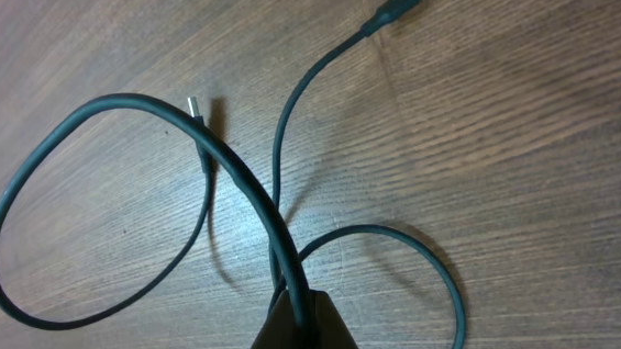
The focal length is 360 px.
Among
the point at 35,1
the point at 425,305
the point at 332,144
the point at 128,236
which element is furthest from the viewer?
the point at 35,1

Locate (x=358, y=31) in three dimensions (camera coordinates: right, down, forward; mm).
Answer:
(25, -74, 184)

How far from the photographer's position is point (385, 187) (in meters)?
0.18

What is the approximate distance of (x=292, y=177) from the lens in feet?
0.67

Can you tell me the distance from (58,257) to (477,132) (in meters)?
0.38

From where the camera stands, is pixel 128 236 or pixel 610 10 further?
pixel 128 236

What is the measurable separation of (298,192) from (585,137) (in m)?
0.13

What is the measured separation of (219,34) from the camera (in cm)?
23.4

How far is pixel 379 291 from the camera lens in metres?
0.18

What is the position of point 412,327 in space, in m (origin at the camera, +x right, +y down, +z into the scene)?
(0.048, 0.073, 0.168)

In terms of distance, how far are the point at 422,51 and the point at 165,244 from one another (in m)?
0.21

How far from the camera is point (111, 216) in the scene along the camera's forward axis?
0.29 meters

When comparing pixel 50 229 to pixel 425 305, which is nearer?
pixel 425 305

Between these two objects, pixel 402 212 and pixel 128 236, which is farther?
pixel 128 236

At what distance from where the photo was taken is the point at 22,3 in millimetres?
385

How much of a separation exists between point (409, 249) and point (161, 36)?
0.759 feet

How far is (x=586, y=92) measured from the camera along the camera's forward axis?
0.448ft

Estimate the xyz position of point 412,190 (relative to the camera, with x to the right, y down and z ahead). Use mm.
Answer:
(48, 8, 169)

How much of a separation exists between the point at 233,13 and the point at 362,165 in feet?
0.43

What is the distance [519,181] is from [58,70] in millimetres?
400

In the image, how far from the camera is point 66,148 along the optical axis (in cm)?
33.2

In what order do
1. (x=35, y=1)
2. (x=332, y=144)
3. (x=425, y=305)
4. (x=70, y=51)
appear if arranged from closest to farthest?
(x=425, y=305) → (x=332, y=144) → (x=70, y=51) → (x=35, y=1)

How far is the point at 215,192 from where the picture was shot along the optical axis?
0.765 ft
